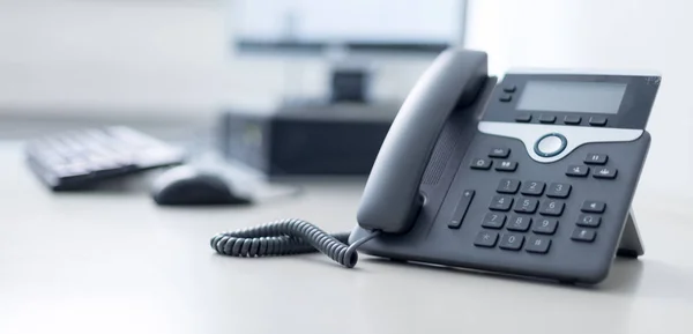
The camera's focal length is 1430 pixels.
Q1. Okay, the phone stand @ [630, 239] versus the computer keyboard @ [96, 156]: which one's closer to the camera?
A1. The phone stand

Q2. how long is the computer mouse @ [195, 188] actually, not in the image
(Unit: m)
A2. 0.106 meters

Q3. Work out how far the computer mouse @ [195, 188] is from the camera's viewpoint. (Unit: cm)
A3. 155.6 centimeters

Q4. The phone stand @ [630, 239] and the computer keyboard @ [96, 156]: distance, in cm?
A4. 74.6 centimeters

